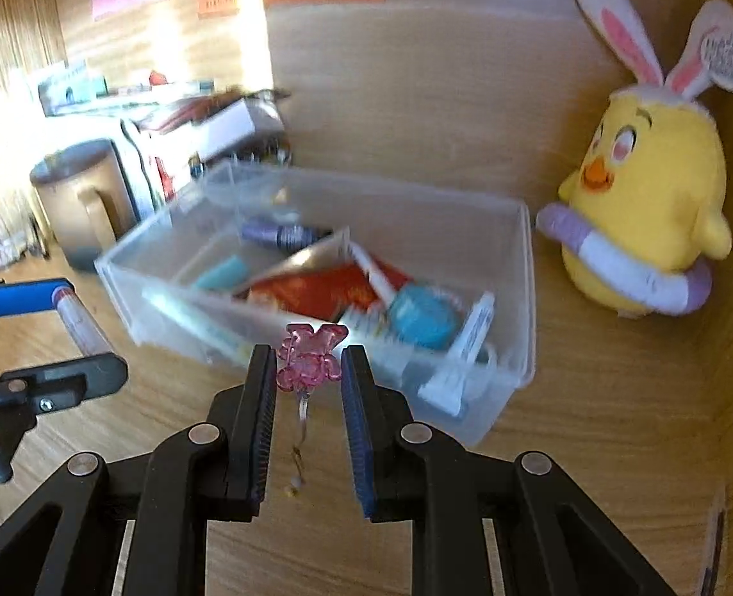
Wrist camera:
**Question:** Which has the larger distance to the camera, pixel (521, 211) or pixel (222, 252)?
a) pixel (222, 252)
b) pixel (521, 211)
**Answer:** a

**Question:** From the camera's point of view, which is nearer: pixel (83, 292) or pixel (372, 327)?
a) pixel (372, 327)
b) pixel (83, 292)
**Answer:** a

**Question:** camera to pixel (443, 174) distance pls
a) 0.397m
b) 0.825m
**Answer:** a

